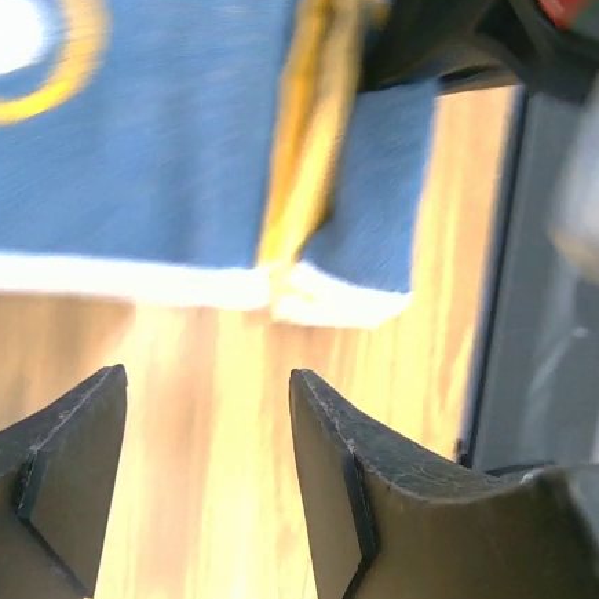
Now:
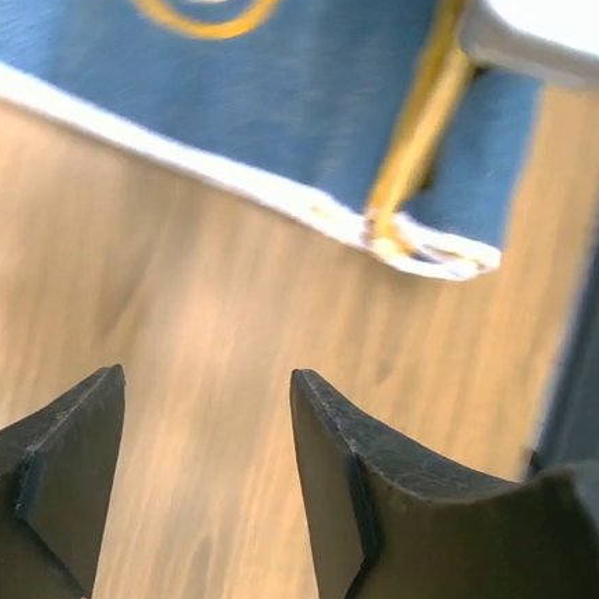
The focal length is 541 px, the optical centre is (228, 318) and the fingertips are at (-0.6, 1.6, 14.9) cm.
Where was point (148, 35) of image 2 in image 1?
out of view
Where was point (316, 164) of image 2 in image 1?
[188, 238]
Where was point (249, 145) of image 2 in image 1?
[104, 234]
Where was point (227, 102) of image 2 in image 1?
[63, 191]
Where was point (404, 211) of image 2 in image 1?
[306, 259]
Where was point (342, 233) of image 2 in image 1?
[236, 298]
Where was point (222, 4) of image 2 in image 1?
[18, 73]
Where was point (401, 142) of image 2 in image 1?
[286, 183]
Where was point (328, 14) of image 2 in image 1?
[162, 51]
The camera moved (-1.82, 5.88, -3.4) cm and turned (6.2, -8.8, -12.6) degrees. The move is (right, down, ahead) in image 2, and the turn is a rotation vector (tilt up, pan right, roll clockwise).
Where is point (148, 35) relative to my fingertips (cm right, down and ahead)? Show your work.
In image 1: out of view, so can't triangulate
Estimated depth ~ 20.8 cm
Right of the camera = (x - centre x) * depth / focal length = (148 - 228) * 20.8 / 541 = -3.1 cm
Down from the camera = (y - centre y) * depth / focal length = (35 - 318) * 20.8 / 541 = -10.9 cm
Offset = (right, down, depth) - fingertips = (-3.1, -10.9, 20.8) - (-0.6, 1.6, 14.9) = (-2.5, -12.5, 5.9) cm
Between the fingers? no
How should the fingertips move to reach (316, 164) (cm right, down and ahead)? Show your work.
In image 1: (188, 238)
Lens distortion: small
With the camera's turn undone = (188, 238) rotated by (-6.2, 8.8, 12.6) degrees = (283, 299)
Parallax in y = 299 - 164 = 135 px
Pixels from centre = 299 - 318 = -19 px
Depth = (focal length * move down - pixels from centre * move ahead) / parallax = (541 * 5.88 - (-19) * (-3.4)) / 135 = (3181.08 - 64.6) / 135 = 3116.48 / 135 = 23.1 cm
Right of the camera = (x - centre x) * depth / focal length = (316 - 228) * 23.1 / 541 = 3.8 cm
Down from the camera = (y - centre y) * depth / focal length = (164 - 318) * 23.1 / 541 = -6.6 cm
Offset = (right, down, depth) - fingertips = (3.8, -6.6, 23.1) - (-0.6, 1.6, 14.9) = (4.4, -8.2, 8.2) cm
Between the fingers? no
